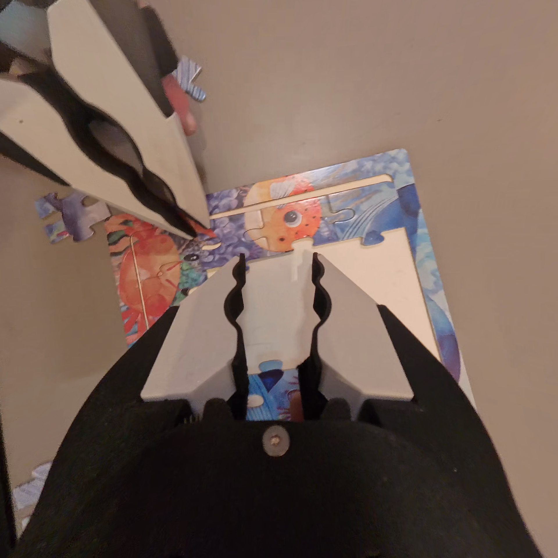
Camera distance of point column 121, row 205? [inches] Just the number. 5.1
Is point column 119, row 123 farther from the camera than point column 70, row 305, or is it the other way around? point column 70, row 305
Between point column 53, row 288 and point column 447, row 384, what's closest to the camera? point column 447, row 384
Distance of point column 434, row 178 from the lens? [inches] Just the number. 6.4
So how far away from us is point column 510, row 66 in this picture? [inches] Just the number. 6.5
